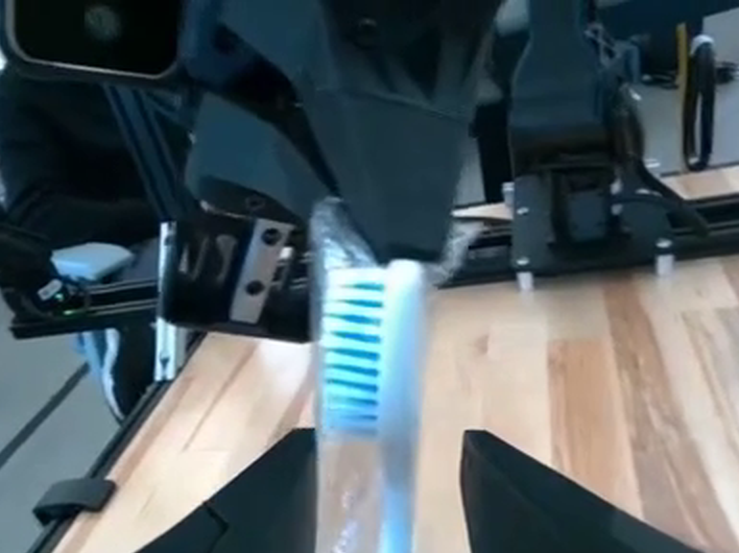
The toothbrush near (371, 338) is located 24 mm from the end effector's fingertips.
